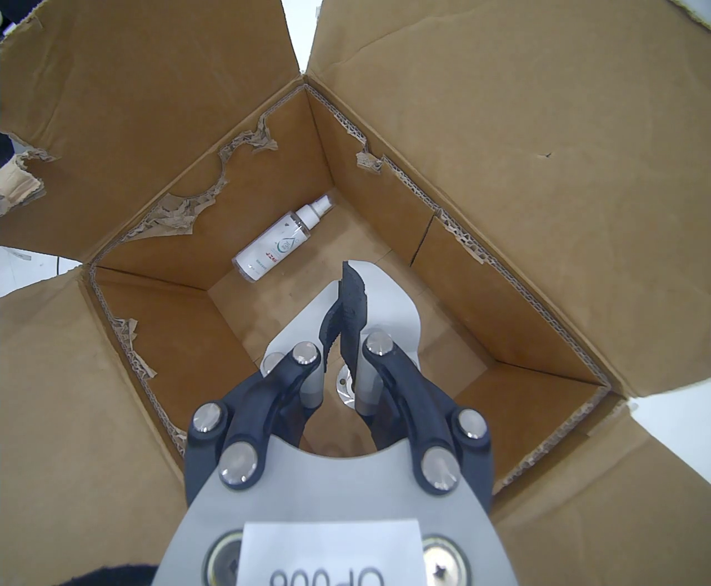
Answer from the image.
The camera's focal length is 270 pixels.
Query: Which side edge of the image, right or left, would the box at column 517, row 161 reach first if pushed sideways along the shortest route out?
Result: right
Query: If the box at column 517, row 161 were slid straight up to the top edge of the photo, would it still be in the right half?
Result: yes
